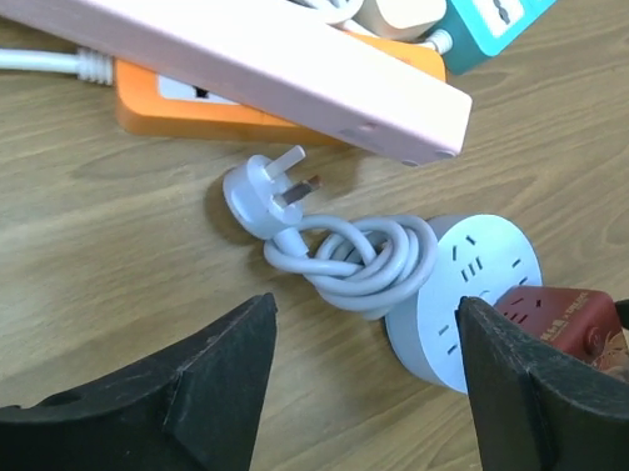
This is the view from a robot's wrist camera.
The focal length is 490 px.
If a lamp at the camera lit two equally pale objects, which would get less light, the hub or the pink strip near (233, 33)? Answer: The hub.
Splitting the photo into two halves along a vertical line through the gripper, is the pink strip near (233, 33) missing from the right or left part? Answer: Right.
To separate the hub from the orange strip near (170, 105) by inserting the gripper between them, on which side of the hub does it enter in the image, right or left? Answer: Left.
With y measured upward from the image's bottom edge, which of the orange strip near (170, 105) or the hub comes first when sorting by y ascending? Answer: The hub.
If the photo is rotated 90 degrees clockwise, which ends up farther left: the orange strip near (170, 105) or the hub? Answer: The hub.
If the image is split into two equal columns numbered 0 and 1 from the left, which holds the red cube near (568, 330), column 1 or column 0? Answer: Column 1.
